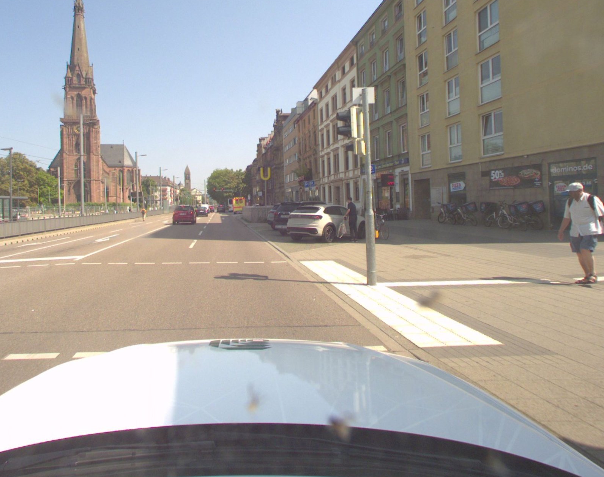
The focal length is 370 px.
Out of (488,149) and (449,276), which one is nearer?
(449,276)

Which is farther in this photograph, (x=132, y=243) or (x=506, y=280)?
(x=132, y=243)

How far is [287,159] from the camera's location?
73229mm

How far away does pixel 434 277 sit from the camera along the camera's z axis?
7.98m

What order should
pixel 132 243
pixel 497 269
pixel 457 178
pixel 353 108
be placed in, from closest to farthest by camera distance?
pixel 353 108, pixel 497 269, pixel 132 243, pixel 457 178

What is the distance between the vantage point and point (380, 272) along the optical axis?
8.43 meters

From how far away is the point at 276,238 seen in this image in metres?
16.2

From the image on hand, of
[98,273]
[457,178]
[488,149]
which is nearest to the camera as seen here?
[98,273]

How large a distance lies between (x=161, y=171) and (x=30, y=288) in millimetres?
63908

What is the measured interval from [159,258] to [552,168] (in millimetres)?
16350

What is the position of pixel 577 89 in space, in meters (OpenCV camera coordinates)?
(10.22, -5.68, 15.67)

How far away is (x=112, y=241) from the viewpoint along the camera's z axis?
1448 centimetres

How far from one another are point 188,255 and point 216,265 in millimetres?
1816

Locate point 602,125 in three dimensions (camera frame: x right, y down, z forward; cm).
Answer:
(1044, -409, 1499)

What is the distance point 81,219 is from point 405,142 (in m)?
25.5

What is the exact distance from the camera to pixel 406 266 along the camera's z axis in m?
9.29

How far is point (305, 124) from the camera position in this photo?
57702 millimetres

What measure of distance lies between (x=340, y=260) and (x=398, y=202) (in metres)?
21.4

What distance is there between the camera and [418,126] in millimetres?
26367

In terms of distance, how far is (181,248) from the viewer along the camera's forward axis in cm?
1229

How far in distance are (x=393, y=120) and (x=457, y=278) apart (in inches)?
966

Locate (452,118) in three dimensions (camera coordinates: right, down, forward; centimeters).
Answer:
(850, -698, 2281)

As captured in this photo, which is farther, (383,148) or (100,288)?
(383,148)
